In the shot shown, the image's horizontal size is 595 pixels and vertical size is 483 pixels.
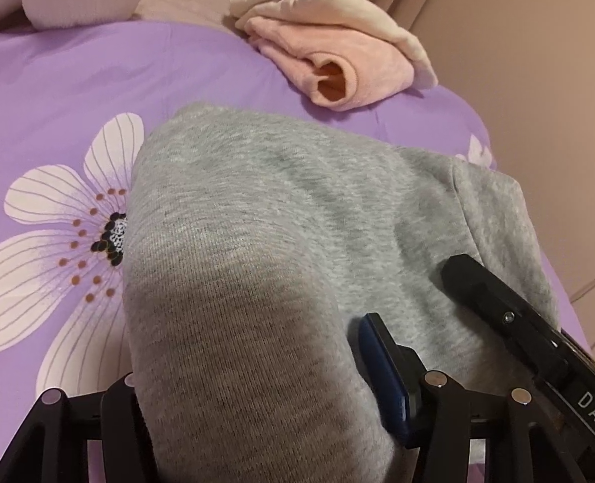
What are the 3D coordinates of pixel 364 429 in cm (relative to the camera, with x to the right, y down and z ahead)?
(1.7, 4.7, 6.6)

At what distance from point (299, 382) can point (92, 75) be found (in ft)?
1.031

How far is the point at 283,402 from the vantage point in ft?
0.204

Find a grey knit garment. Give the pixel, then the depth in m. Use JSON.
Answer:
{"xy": [270, 218], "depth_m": 0.096}

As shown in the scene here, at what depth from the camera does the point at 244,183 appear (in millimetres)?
106

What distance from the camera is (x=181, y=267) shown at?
74mm

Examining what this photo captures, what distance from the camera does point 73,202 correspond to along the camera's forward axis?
18.1cm

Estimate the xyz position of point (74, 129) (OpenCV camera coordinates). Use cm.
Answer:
(-19.6, -9.9, 20.7)

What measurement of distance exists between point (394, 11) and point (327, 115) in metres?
1.135

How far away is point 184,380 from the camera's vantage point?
6.1cm

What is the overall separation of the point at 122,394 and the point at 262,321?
0.044 meters

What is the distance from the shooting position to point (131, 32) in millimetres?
235

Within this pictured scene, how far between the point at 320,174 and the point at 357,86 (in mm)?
209

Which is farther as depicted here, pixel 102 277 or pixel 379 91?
pixel 379 91

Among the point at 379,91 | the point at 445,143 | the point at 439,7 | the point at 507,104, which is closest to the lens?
the point at 379,91

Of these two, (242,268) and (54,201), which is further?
(54,201)

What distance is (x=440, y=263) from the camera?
0.140 metres

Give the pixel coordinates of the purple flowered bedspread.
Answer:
[6,97]

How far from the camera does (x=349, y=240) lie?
0.138 metres
